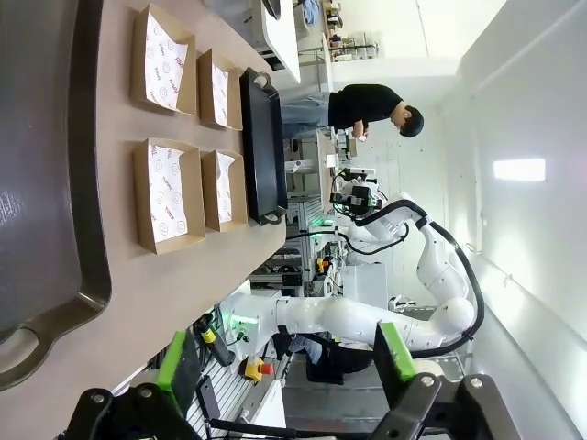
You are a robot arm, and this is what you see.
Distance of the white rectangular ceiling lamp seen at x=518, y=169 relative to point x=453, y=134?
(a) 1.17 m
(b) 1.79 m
(b)
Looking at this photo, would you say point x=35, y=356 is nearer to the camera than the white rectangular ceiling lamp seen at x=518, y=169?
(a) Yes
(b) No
(a)
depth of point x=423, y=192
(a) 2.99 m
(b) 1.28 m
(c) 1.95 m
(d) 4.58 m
(d)
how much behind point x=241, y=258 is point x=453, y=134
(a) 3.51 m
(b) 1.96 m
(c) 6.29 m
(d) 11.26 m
(a)
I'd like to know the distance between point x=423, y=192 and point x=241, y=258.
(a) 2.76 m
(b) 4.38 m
(b)
